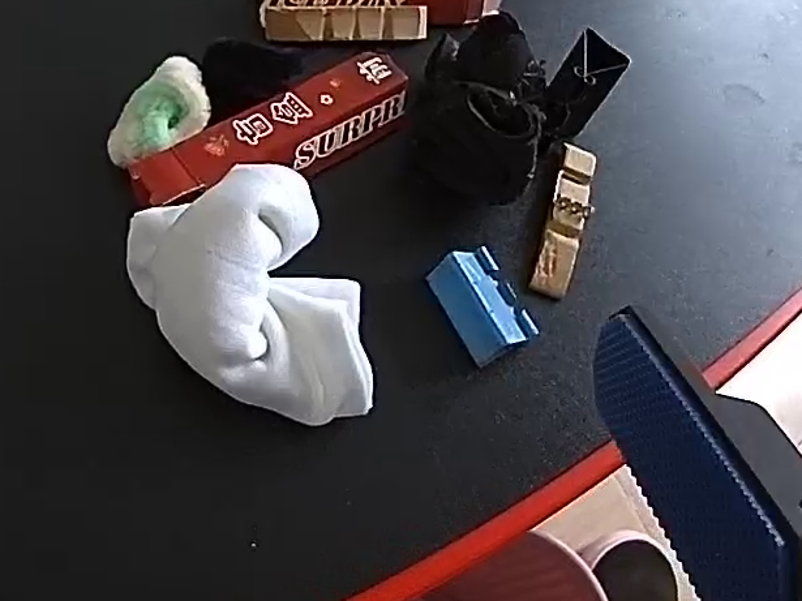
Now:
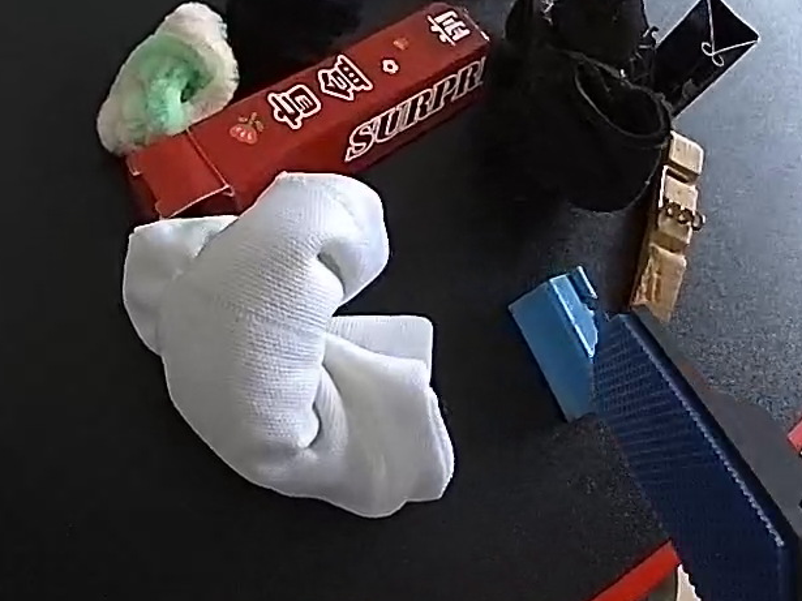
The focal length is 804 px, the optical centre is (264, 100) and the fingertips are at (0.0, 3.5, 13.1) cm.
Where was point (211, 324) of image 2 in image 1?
[185, 267]
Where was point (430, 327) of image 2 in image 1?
[359, 288]
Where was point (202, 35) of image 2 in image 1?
[183, 79]
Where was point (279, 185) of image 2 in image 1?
[233, 173]
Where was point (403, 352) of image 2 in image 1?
[333, 298]
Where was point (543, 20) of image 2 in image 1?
[450, 61]
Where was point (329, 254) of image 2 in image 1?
[267, 216]
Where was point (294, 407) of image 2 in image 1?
[244, 323]
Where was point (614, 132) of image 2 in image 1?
[499, 138]
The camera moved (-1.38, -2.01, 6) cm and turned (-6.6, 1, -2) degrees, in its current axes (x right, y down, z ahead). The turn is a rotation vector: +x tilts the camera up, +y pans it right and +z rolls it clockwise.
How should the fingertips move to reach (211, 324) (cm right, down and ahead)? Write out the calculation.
In image 1: (185, 267)
Lens distortion: small
Corrected for the turn = (185, 267) rotated by (6.6, -1, 2) degrees = (168, 169)
Disparity in y = 169 - 324 = -155 px
Pixels from centre = 169 - 100 = 69 px
Depth = (focal length * move down - pixels from centre * move ahead) / disparity = (804 * (-2.01) - 69 * 6) / (-155) = (-1616.04 - 414) / (-155) = -2030.04 / (-155) = 13.1 cm
Right of the camera ≈ -0.9 cm
Down from the camera ≈ 3.8 cm
From the fingertips = (right, down, depth) - fingertips = (-0.9, 3.8, 13.1) - (0.0, 3.5, 13.1) = (-0.9, 0.3, 0.0) cm
Would the fingertips close on that exact spot? yes
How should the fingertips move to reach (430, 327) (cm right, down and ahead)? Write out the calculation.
In image 1: (359, 288)
Lens distortion: small
Corrected for the turn = (359, 288) rotated by (6.6, -1, 2) degrees = (338, 195)
Disparity in y = 195 - 327 = -132 px
Pixels from centre = 195 - 100 = 95 px
Depth = (focal length * move down - pixels from centre * move ahead) / disparity = (804 * (-2.01) - 95 * 6) / (-132) = (-1616.04 - 570) / (-132) = -2186.04 / (-132) = 16.6 cm
Right of the camera ≈ 3.6 cm
Down from the camera ≈ 4.9 cm
From the fingertips = (right, down, depth) - fingertips = (3.6, 4.9, 16.6) - (0.0, 3.5, 13.1) = (3.6, 1.4, 3.5) cm
Would the fingertips close on that exact spot? no
